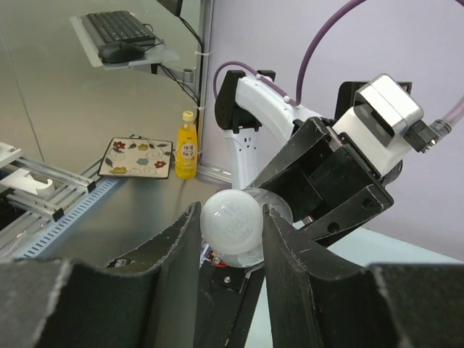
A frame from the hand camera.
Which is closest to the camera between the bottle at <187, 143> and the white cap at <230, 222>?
The white cap
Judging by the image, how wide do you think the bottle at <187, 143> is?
Roughly 6.0 centimeters
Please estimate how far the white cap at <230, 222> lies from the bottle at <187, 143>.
Roughly 71.5 centimeters
